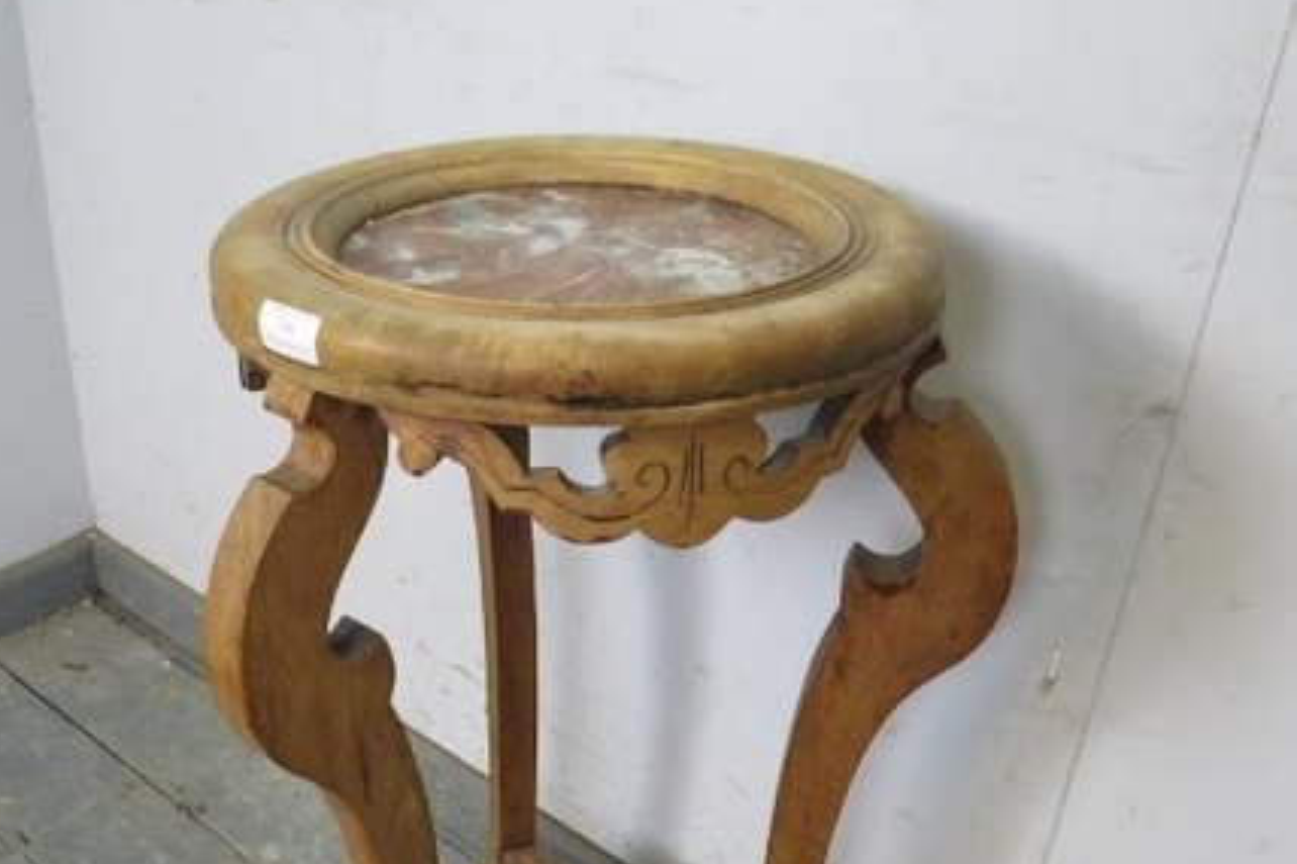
How much distance separates the camera from the carved leg near (362, 783)?
1227 mm

How long is the rouge marble inset, as best you can tell?
241 mm

Find the distance between the rouge marble inset and the camera.
1182 mm

How long is the circular wooden rim physically?
338 mm

how far apart the rouge marble inset near (577, 244) and the carved leg near (362, 783)
307 mm

Depth of the circular wooden rim from the viewer?
1024 mm

